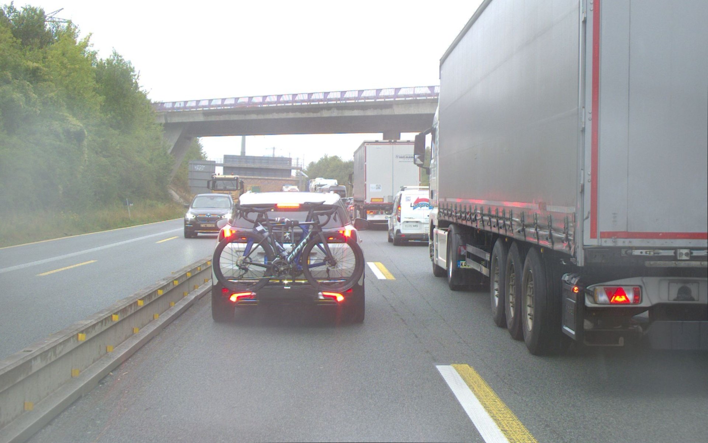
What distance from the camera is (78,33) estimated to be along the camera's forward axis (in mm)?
78095

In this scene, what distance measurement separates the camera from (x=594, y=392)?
924 centimetres

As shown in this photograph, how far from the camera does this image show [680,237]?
9.08 metres

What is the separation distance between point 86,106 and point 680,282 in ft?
210

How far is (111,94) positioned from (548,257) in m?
69.9

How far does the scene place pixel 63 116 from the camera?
61.4m

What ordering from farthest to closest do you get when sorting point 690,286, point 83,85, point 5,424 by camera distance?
point 83,85, point 690,286, point 5,424

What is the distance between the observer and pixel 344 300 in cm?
1362

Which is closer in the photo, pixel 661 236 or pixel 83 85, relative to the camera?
pixel 661 236

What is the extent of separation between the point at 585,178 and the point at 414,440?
2.46 m

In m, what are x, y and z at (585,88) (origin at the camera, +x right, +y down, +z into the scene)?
(1.70, -0.93, 9.17)

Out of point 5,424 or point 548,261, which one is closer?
point 5,424

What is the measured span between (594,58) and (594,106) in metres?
0.34

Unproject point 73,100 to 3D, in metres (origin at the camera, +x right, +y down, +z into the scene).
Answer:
(-14.27, -5.91, 64.81)

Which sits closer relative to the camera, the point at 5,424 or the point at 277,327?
the point at 5,424

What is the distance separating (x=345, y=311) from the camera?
13582 mm

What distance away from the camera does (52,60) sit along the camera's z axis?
74062 mm

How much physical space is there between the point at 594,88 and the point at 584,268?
1.31 m

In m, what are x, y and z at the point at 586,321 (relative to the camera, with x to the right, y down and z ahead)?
(1.69, 0.75, 9.13)

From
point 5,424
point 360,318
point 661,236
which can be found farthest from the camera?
point 360,318

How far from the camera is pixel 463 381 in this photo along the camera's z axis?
1049 centimetres

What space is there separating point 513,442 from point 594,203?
208 cm

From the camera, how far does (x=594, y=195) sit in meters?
9.14
